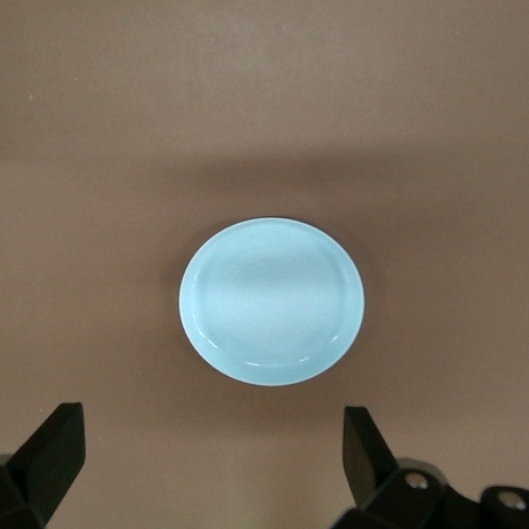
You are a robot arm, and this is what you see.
Input: How far are you from the plate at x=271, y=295? Measure from the fingertips. Measure in inches. Number only.
Output: 11.7
